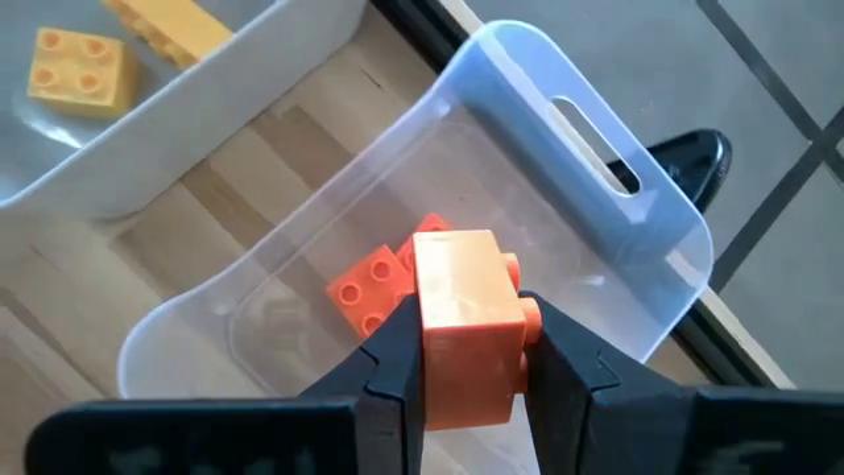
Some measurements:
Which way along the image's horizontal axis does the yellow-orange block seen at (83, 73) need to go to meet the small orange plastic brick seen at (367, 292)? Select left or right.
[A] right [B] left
A
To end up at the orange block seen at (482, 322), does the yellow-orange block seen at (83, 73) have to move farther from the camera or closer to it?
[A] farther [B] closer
B
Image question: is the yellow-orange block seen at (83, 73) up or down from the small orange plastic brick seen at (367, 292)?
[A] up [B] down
A
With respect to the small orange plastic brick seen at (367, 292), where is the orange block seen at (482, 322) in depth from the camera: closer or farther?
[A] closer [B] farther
A
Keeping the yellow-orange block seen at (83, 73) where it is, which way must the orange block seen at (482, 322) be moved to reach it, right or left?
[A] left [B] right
A
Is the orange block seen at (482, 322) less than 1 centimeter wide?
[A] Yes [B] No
B
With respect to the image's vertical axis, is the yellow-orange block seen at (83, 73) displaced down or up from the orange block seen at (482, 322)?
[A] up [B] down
A
